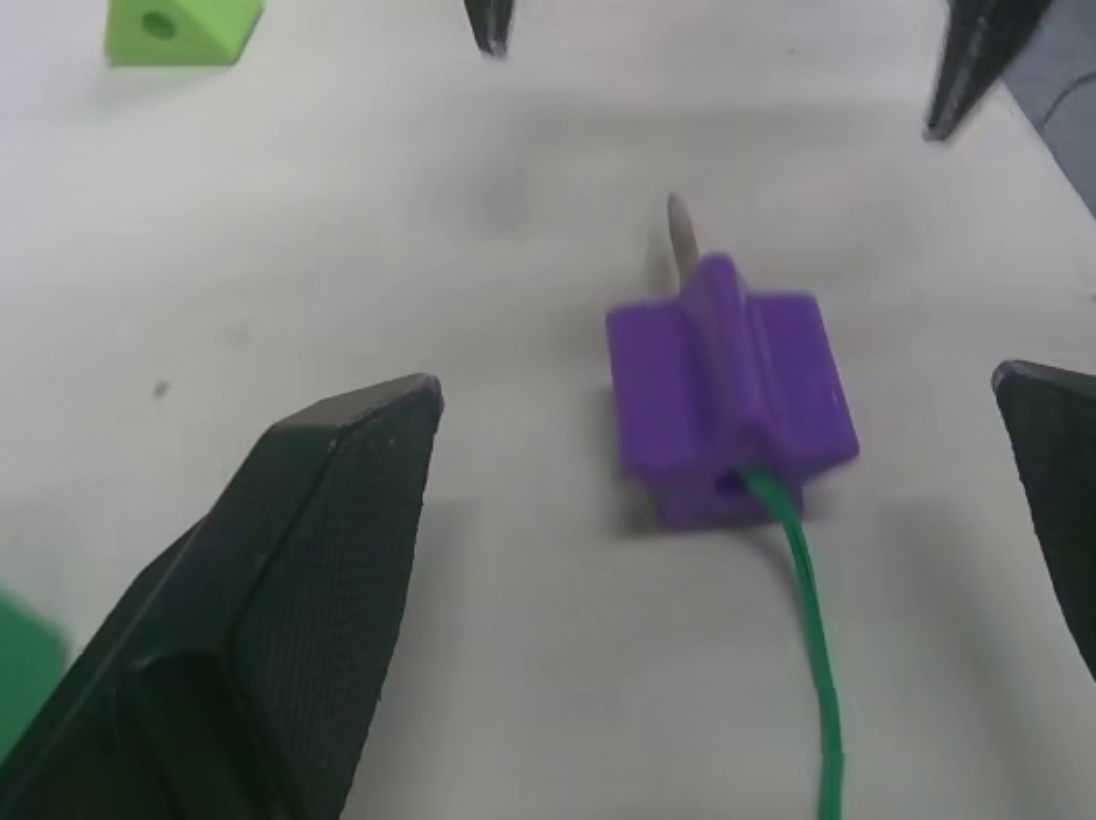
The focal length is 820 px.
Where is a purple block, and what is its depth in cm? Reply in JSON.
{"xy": [726, 384], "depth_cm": 10.9}
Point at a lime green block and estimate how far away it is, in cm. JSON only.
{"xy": [183, 7], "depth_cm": 19.6}
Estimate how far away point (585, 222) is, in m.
0.167
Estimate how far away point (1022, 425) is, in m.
0.094
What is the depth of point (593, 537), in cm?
12.3
